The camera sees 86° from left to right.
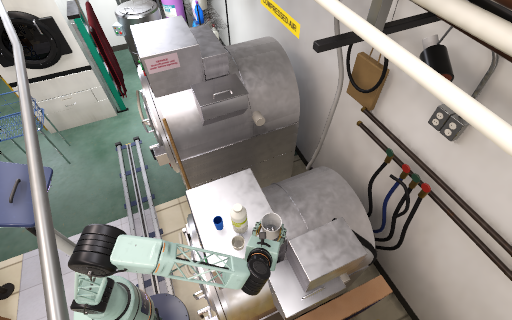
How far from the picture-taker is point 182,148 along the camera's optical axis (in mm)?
2030

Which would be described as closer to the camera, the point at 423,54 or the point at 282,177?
the point at 423,54

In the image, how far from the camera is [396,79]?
1.62 meters

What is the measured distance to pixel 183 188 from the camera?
3.10 metres

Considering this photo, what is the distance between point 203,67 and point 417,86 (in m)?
1.31

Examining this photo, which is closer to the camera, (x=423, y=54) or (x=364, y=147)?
(x=423, y=54)

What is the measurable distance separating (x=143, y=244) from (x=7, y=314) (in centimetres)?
262.8

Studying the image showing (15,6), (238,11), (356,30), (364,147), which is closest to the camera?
(356,30)

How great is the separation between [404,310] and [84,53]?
165.17 inches

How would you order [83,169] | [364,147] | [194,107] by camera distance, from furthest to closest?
[83,169] → [364,147] → [194,107]

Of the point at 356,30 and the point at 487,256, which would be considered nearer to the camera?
the point at 356,30

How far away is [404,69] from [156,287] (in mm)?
2566

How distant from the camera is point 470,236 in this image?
1392 mm

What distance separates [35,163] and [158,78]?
1131 mm

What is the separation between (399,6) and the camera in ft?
4.75

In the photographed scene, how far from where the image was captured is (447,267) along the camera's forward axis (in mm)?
1728

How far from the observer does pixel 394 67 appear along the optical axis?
5.266 feet

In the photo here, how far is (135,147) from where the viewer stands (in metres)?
3.50

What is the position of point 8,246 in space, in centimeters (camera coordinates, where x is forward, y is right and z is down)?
(271.2, -244.7, 85.5)

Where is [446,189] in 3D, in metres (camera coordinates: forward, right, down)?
(1.435, 0.997, 0.154)

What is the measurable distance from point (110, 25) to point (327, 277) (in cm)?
520.0

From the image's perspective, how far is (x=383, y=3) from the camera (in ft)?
2.45

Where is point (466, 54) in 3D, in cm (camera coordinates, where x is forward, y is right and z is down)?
(121.9, 93.5, -46.9)
